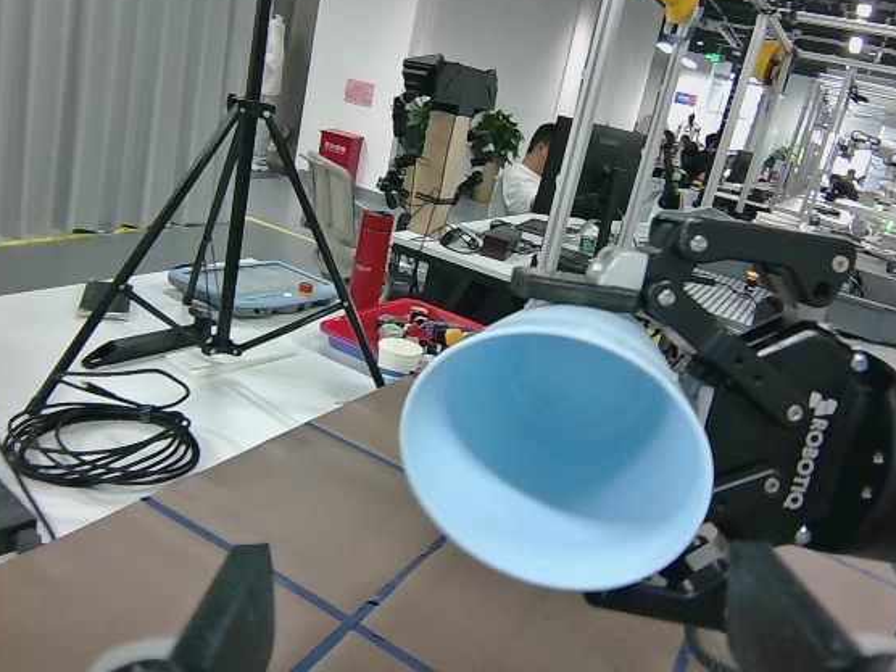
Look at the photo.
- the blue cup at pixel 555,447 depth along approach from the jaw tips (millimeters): 113
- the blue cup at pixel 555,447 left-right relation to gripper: right
